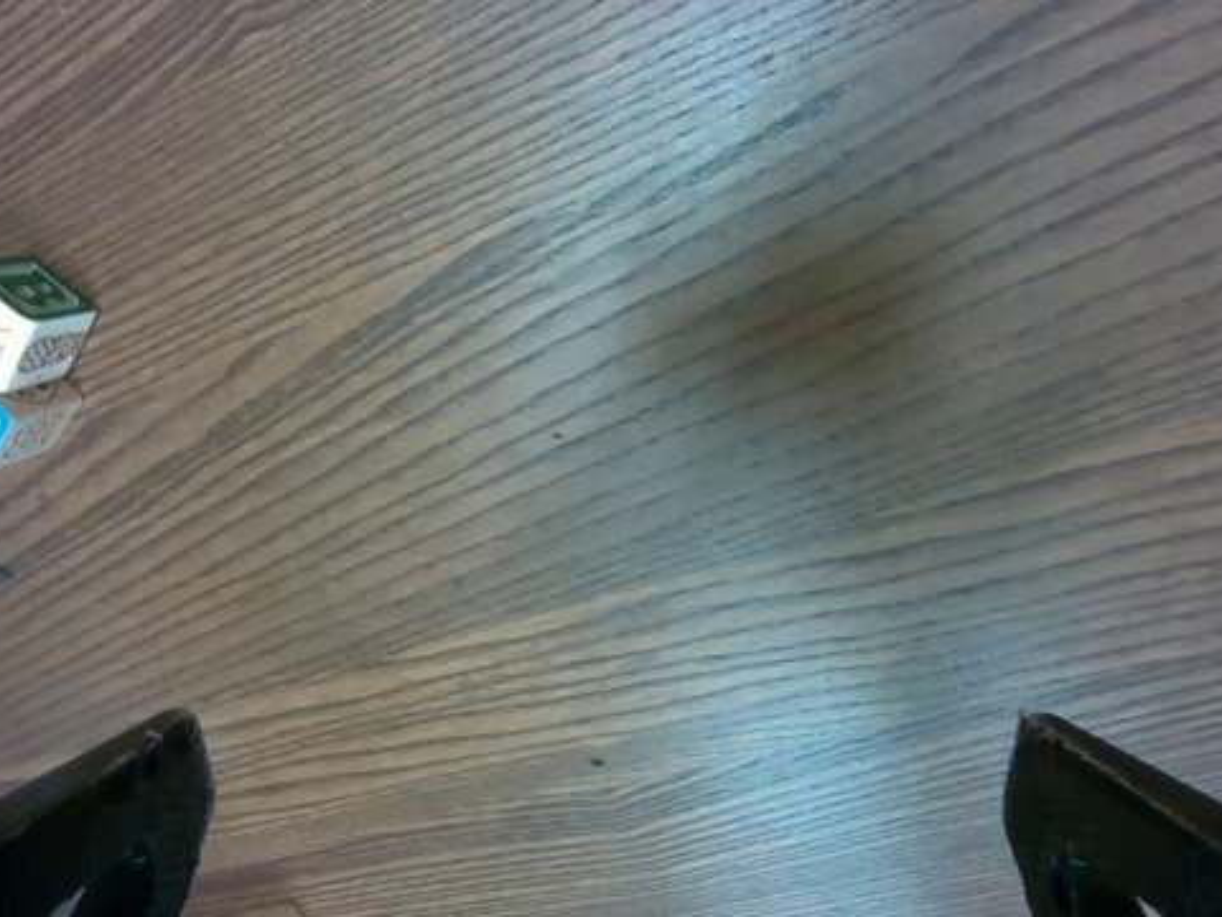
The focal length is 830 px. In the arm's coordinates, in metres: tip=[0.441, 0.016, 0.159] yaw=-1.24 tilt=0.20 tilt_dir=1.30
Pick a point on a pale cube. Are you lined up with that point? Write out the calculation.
Pale cube: pixel (14, 319)
Where the gripper would land: (698, 404)
Error right in the image ≈ -0.209 m
Error up in the image ≈ 0.024 m
Image right, in the arm's axes = (cos(yaw), sin(yaw)) = (cos(-1.24), sin(-1.24)) = (0.325, -0.946)
Image up, in the arm's axes = (-sin(yaw), cos(yaw)) = (0.946, 0.325)
Move = error right × image right + error up × image up = -0.209 × (0.325, -0.946) + 0.024 × (0.946, 0.325) = (-0.045, 0.206) m
Target = tip + move = (0.441, 0.016) + (-0.045, 0.206) = (0.396, 0.222) m
Length of the move = √((-0.045)² + 0.206²) = 0.211 m
Lined up (within 0.02 m)? 0.211 ≥ 0.02, so no
